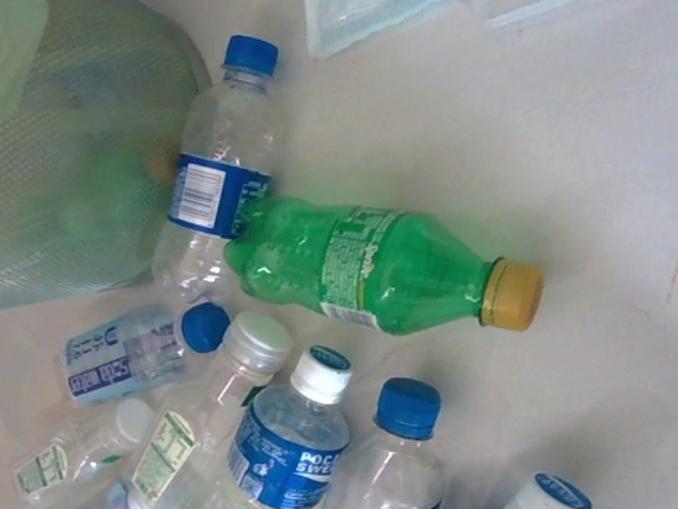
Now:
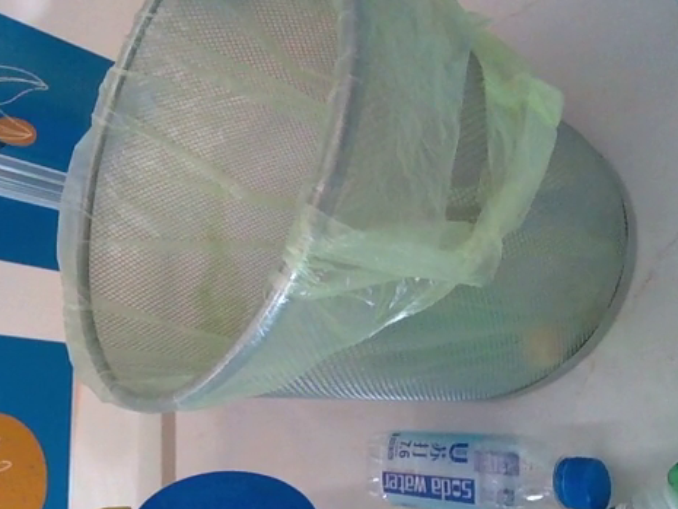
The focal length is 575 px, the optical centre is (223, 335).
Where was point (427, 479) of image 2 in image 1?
[97, 370]
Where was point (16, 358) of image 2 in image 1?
out of view
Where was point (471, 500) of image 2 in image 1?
[129, 375]
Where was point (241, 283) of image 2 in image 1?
out of view
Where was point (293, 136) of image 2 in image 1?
out of view
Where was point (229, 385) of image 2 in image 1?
out of view
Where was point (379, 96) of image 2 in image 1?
out of view
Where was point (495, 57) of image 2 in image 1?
out of view
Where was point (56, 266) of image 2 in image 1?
out of view
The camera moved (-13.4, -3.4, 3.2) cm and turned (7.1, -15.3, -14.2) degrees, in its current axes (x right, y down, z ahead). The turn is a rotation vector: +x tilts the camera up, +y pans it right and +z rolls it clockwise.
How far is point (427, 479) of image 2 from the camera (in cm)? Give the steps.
Same point in image 1: (97, 370)
Lens distortion: small
Without the rotation = (97, 370) rotated by (-7.1, 15.3, 14.2) degrees = (237, 427)
Shift in x = 237 − 427 = -190 px
Pixels from centre = 237 − 223 = 14 px
Depth = (focal length × move right − pixels from centre × move ahead) ÷ shift = (575 × (-13.4) − 14 × 3.2) ÷ (-190) = (-7705 − 44.8) ÷ (-190) = -7749.8 ÷ (-190) = 40.8 cm
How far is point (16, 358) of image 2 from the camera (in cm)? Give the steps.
Same point in image 1: out of view, so can't triangulate
Estimated depth ≈ 78.4 cm
